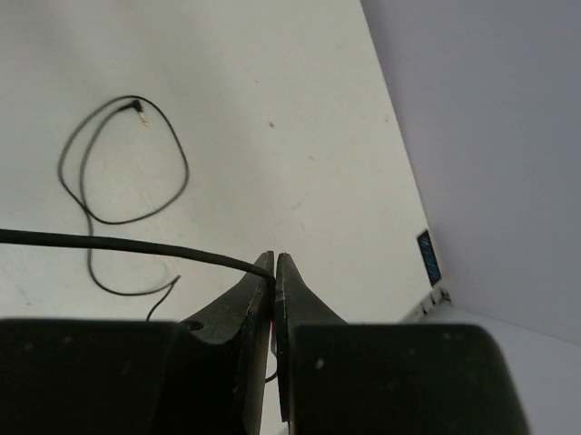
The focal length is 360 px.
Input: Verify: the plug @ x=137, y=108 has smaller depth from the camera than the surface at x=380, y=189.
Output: Yes
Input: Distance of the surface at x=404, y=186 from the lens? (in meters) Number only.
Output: 0.592
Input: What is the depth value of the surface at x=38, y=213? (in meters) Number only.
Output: 0.340
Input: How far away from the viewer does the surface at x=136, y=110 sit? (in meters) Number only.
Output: 0.375
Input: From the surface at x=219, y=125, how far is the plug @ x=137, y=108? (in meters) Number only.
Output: 0.092
